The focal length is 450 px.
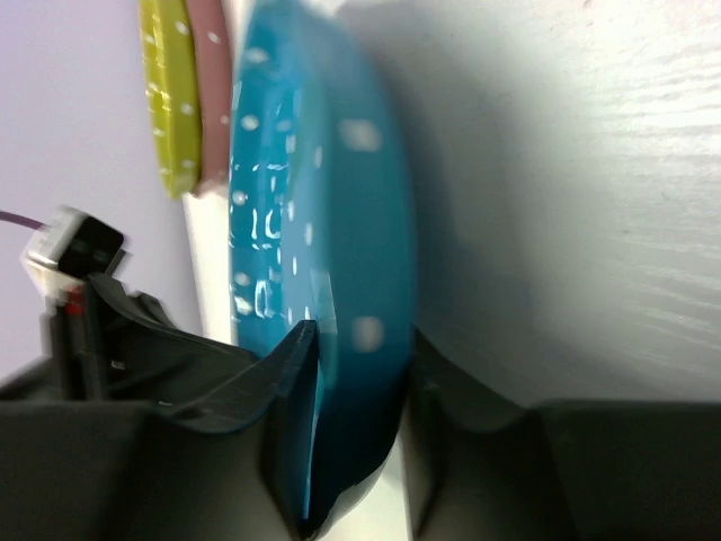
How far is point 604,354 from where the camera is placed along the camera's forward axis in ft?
0.319

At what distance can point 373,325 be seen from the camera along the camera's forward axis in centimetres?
10.3

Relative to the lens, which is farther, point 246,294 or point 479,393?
point 246,294

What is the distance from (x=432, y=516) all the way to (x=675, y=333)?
0.187 ft

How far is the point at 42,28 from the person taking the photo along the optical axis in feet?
1.763

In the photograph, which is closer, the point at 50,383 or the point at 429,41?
the point at 429,41

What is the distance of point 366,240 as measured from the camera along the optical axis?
0.345 ft

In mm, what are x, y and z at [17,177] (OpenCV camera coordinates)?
(-426, -115, 551)

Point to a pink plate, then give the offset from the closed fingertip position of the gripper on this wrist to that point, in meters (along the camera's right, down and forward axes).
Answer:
[208,90], offset (-0.099, -0.140, 0.147)

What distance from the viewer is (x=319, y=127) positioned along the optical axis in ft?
0.368

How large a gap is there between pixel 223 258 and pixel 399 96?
342 millimetres

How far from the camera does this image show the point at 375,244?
106 mm

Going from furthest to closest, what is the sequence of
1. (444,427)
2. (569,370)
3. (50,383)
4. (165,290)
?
(165,290) → (50,383) → (569,370) → (444,427)

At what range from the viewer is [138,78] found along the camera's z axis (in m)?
0.597

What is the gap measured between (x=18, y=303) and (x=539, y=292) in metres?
0.676

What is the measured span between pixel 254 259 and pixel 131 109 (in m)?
0.478

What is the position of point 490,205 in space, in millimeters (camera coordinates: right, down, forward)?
(36, -17, 120)

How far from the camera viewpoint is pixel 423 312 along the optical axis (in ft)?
0.516
